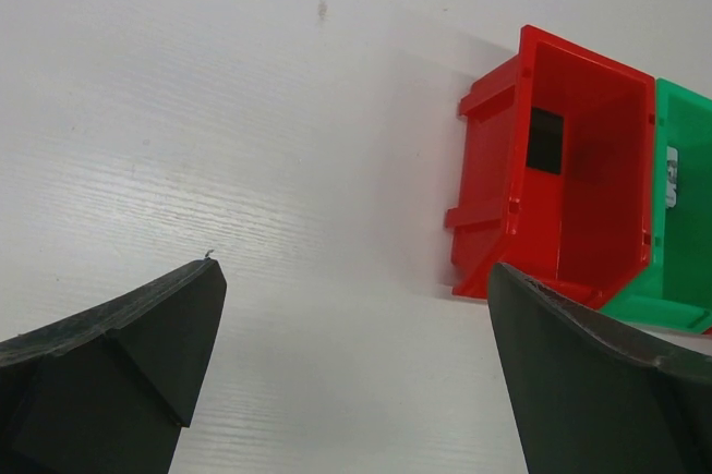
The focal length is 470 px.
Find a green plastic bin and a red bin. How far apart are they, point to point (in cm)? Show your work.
Green plastic bin: at (700, 278), depth ≈ 39.8 cm
Red bin: at (550, 215), depth ≈ 39.3 cm
Gap in the image plane ≈ 14.2 cm
Depth gap = 39.8 - 39.3 = 0.5 cm
Distance = √(gap in the image plane² + depth gap²) = √(14.2² + 0.5²) = 14.2 cm
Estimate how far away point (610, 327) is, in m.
0.090
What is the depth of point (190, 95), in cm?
30.2
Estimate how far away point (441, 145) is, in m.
0.363
